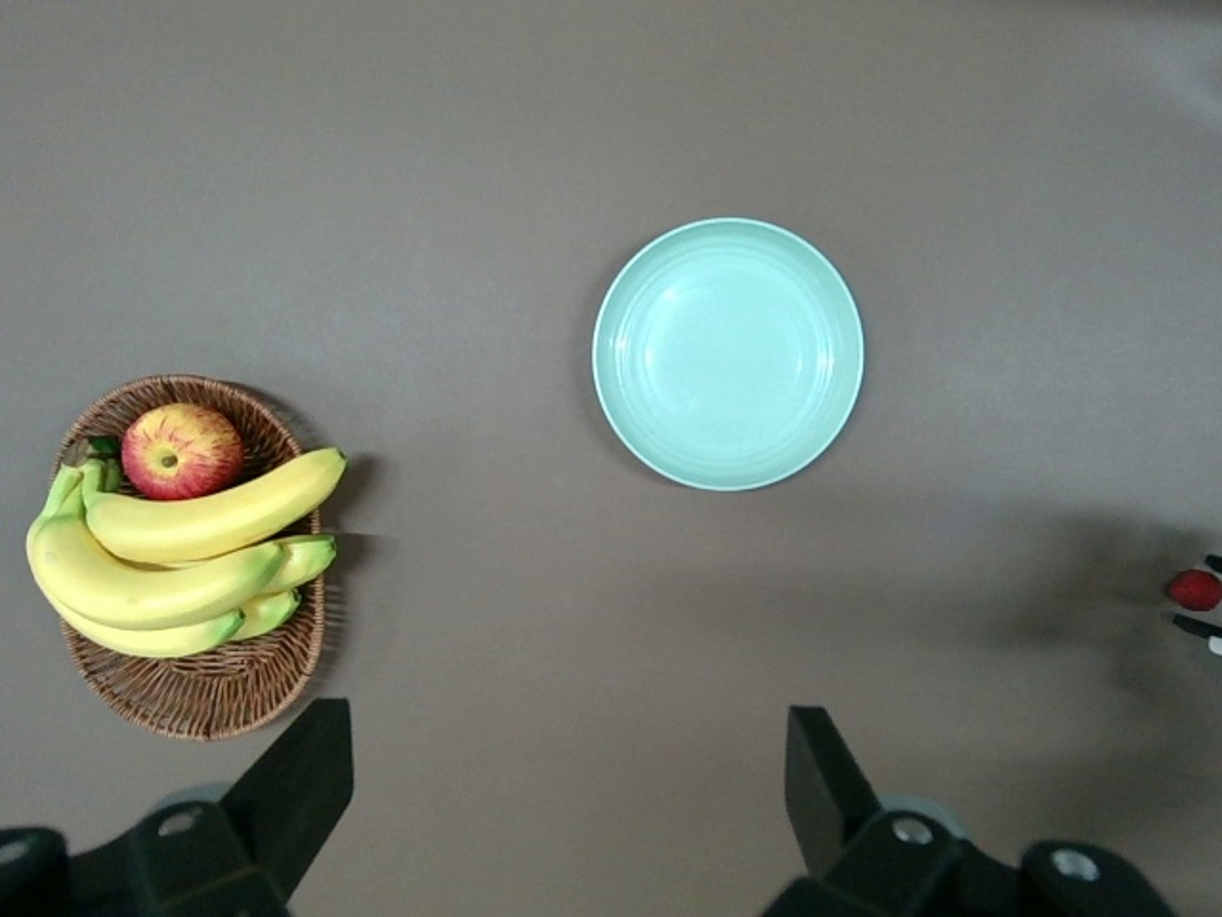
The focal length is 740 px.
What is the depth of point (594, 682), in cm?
58.9
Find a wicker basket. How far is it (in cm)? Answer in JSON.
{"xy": [184, 698], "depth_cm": 57.7}
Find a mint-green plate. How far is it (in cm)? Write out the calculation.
Location: (728, 354)
Endpoints: (592, 355), (865, 355)
Apparent size = 865 - 592 = 273 px
Actual size ≈ 20.0 cm
Depth = focal length * actual size / apparent size = 740 * 20.0 / 273 = 54.2 cm
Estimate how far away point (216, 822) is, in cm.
10.5
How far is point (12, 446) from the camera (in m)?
0.580
